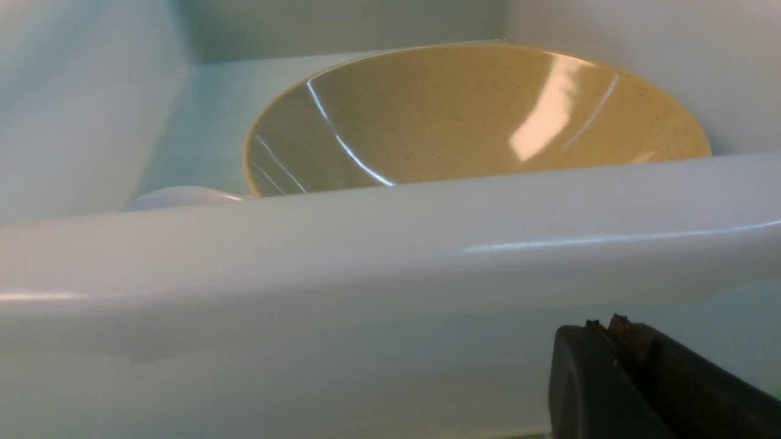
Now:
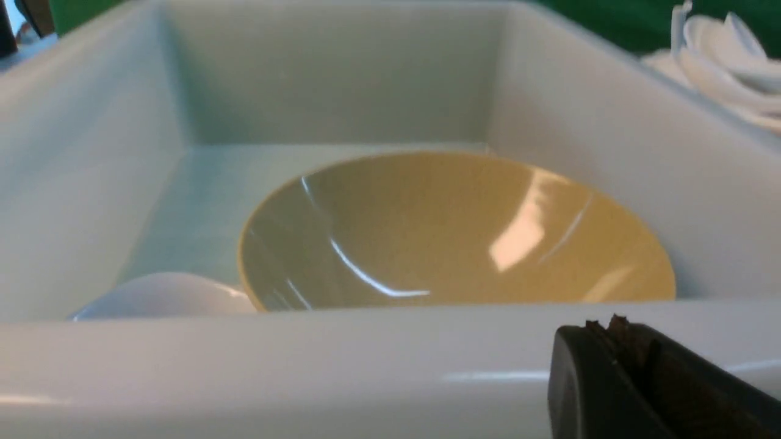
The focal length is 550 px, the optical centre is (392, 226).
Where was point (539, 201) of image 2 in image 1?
[562, 87]
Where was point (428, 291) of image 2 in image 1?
hidden
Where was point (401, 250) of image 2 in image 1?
[416, 152]
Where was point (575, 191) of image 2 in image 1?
[601, 72]
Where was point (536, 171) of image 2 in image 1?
[557, 56]
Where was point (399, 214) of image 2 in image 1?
[412, 114]
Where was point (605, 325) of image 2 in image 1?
on the gripper
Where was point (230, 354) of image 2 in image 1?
[230, 241]
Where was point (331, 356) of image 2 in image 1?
[337, 237]
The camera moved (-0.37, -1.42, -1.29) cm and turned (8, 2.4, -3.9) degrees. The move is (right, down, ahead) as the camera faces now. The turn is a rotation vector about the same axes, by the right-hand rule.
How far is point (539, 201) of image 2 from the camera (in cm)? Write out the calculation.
In image 1: (562, 87)
Lens distortion: small
Without the rotation = (562, 87) rotated by (-8, -2.4, 3.9) degrees = (540, 178)
Disparity in y = 178 - 201 = -23 px
Pixels from centre = 178 - 226 = -48 px
Depth = (focal length * move down - pixels from centre * move ahead) / disparity = (550 * (-1.42) - (-48) * (-1.29)) / (-23) = (-781 - 61.92) / (-23) = -842.92 / (-23) = 36.6 cm
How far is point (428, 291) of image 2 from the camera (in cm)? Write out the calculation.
In image 1: hidden, so can't triangulate
Depth by eye: about 36.3 cm
